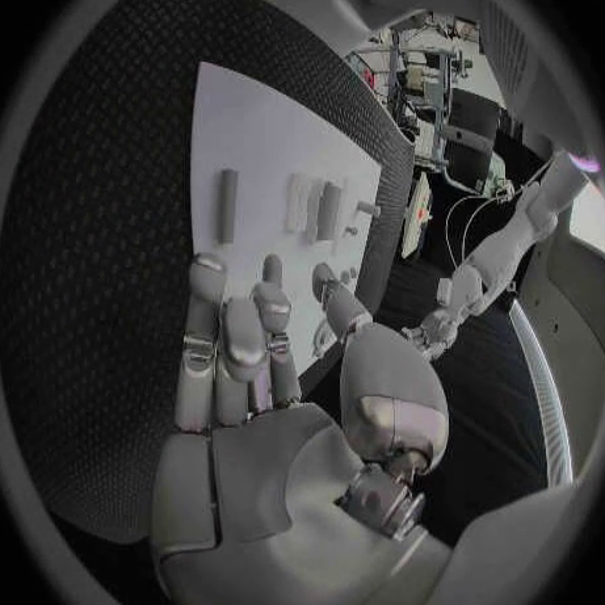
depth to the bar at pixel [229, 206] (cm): 12.5
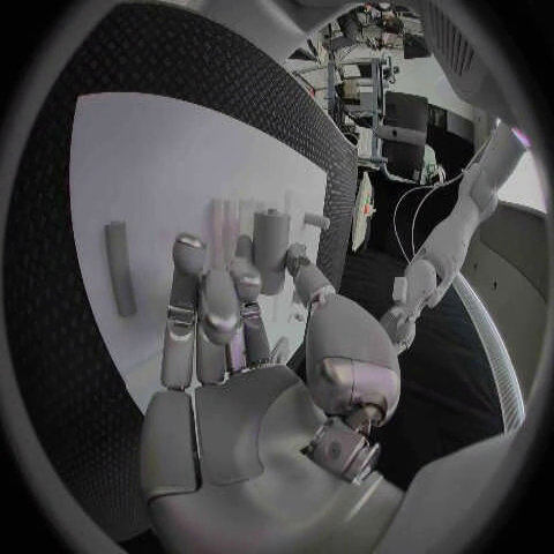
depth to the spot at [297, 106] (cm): 17.5
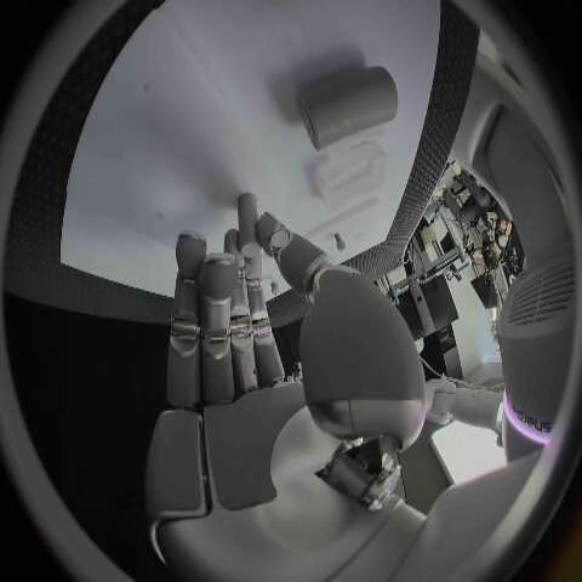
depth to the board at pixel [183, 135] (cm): 6.8
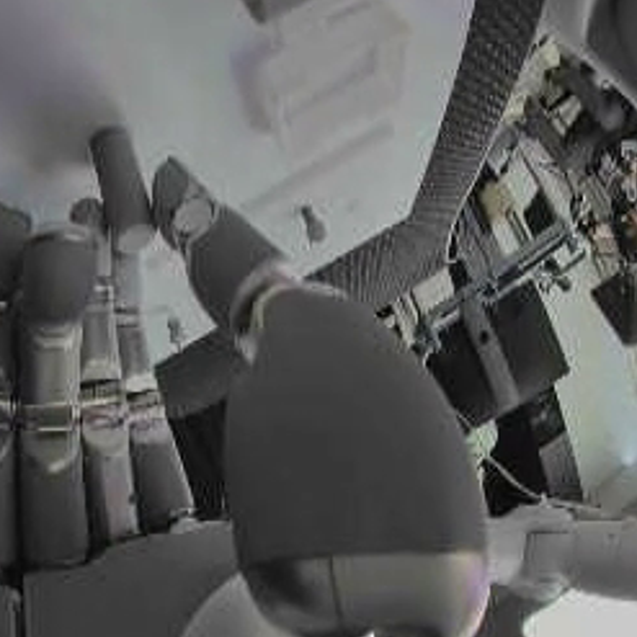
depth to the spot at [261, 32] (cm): 11.9
